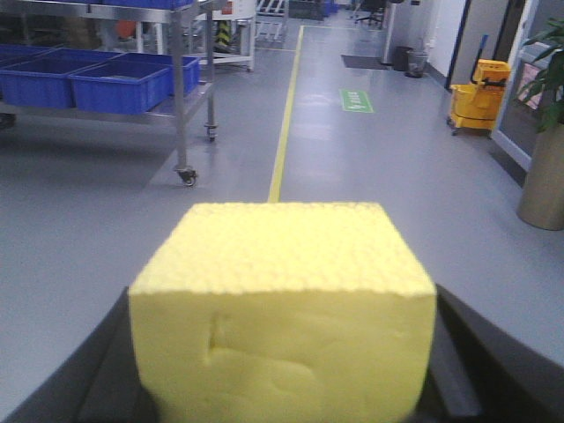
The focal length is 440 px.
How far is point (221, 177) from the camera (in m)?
2.46
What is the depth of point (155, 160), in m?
2.61
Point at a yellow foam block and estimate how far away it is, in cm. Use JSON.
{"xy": [282, 309], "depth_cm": 7.8}
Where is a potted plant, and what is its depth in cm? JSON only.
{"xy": [545, 133], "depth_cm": 198.9}
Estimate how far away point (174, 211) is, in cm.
210.9
